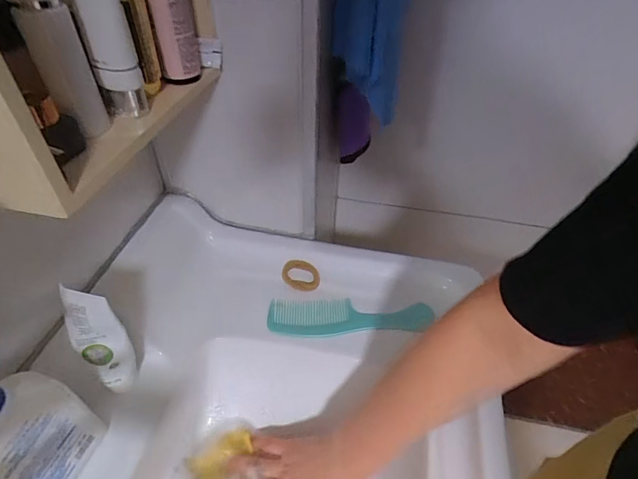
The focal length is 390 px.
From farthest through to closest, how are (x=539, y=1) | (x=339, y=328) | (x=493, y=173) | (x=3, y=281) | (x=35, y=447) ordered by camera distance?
(x=493, y=173) → (x=539, y=1) → (x=339, y=328) → (x=3, y=281) → (x=35, y=447)

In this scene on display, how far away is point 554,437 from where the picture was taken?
2.239ft

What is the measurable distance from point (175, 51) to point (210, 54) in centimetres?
6.1

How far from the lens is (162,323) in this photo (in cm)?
48.1

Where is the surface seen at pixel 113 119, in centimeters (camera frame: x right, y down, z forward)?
(-17.1, -10.0, 32.6)

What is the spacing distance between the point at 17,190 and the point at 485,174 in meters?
0.768

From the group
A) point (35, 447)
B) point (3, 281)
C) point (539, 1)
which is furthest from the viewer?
point (539, 1)

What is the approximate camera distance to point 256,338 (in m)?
0.503

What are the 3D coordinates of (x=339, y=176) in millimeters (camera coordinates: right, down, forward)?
(41, -125, 773)

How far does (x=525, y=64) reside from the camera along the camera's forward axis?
67.2cm

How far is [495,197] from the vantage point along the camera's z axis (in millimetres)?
813

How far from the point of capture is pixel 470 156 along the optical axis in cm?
76.9

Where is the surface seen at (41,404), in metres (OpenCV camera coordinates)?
(-0.223, 0.133, 0.315)

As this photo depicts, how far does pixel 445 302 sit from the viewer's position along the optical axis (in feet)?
1.732

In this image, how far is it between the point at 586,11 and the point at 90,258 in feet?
2.682

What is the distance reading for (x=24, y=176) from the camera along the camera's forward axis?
0.759ft

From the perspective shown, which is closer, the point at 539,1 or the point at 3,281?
the point at 3,281

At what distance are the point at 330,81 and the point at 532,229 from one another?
0.586 m

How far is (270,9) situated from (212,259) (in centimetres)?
32.4

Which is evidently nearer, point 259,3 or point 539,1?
point 259,3

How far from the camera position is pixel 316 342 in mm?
505

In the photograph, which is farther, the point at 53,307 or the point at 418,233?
the point at 418,233

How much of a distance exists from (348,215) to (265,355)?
40.1 centimetres
